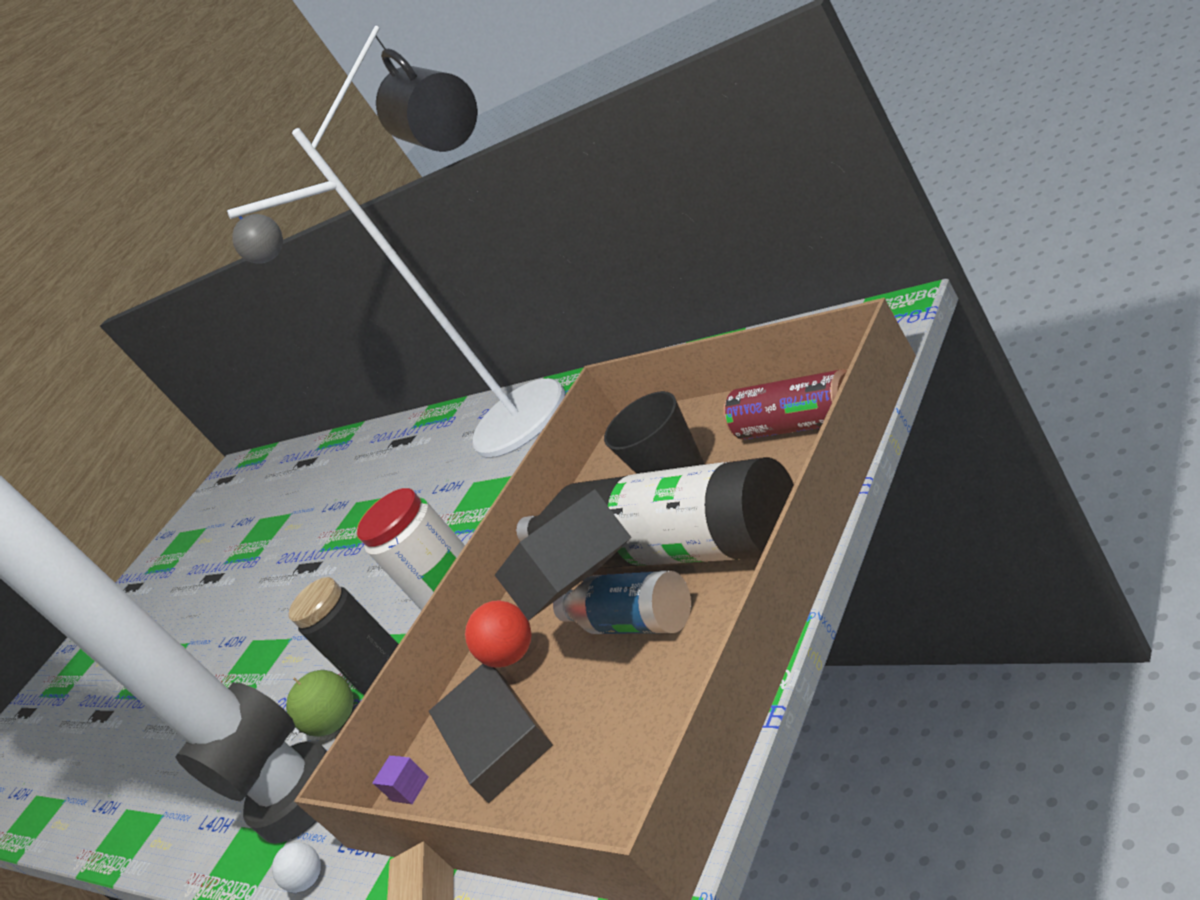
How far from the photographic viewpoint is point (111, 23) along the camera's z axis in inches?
165.59

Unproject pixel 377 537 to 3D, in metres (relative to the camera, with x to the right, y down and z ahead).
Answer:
(-0.229, 0.090, 1.187)

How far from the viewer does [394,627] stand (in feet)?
4.348

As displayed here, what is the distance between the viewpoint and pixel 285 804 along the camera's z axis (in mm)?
1111

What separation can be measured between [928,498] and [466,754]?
2.401 feet

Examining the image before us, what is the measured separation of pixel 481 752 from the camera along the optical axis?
3.298 feet

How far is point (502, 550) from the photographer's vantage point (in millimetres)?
1245

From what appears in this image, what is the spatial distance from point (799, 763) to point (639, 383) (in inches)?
27.50

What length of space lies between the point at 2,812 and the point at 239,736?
2.244 ft

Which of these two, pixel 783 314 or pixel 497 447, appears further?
pixel 497 447

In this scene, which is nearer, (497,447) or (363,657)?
(363,657)

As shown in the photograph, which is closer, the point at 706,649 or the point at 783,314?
the point at 706,649

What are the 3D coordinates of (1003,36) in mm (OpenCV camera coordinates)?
(1151, -1179, 3290)

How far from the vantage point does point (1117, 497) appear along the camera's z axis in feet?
5.763

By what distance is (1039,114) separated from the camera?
281.8cm

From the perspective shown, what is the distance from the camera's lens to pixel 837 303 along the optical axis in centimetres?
130.9

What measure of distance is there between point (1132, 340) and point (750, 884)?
114.3cm
